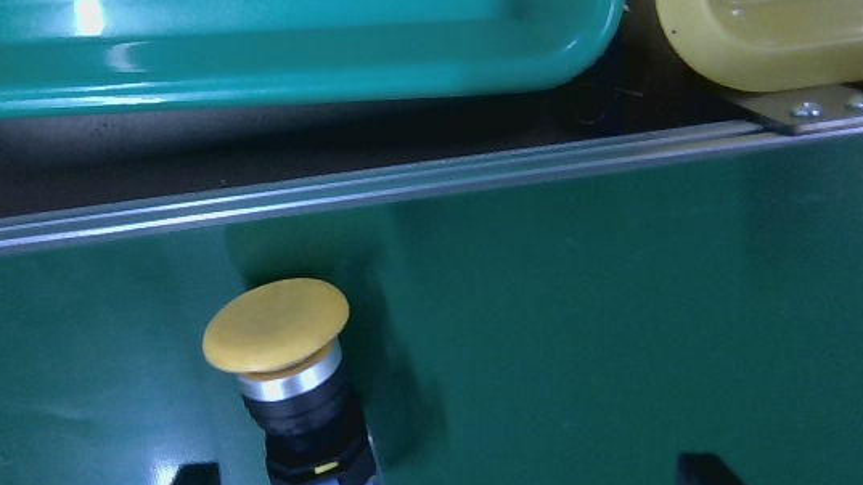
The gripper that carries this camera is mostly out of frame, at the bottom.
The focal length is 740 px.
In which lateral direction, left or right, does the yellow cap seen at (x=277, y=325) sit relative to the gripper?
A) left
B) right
A) left
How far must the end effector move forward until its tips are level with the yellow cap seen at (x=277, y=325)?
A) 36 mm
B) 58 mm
A) 36 mm
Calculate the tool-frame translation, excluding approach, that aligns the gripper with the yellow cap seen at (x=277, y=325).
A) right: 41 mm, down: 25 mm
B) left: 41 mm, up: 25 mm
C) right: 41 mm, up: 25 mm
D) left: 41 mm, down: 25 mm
B) left: 41 mm, up: 25 mm
